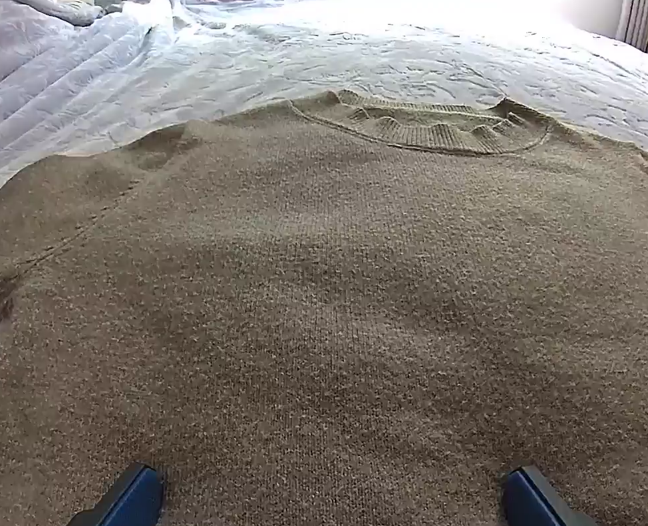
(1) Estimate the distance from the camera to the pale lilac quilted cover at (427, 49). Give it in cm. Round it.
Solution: 45 cm
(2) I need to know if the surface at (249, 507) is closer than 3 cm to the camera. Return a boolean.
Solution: false
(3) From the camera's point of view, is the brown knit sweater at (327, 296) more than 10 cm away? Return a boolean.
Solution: true
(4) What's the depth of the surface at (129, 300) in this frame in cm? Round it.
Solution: 13 cm
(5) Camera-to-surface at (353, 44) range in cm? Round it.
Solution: 48 cm
